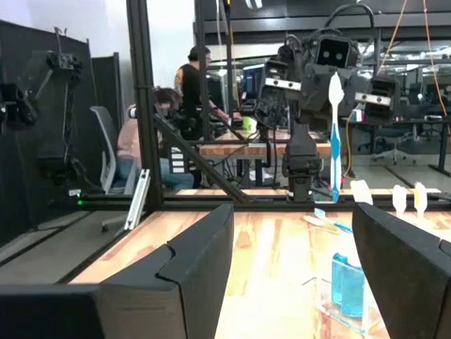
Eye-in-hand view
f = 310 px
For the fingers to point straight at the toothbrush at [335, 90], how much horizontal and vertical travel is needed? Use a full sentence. Aligning the claw with the toothbrush at [335, 90] in the tool frame takes 6.0 cm right and 1.7 cm up.
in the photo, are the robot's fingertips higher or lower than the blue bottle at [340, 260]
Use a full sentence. The robot's fingertips are higher in the photo.
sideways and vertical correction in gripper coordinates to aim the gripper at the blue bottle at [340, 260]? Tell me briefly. You'd move 7.7 cm right and 18.8 cm down.
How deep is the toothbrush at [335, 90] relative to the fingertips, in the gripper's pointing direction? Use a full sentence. Measured along the approach axis, the fingertips are short of the toothbrush at [335, 90] by 24.3 cm.
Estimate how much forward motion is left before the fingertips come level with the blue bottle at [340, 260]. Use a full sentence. The along-axis distance from the fingertips to the blue bottle at [340, 260] works out to 22.4 cm.
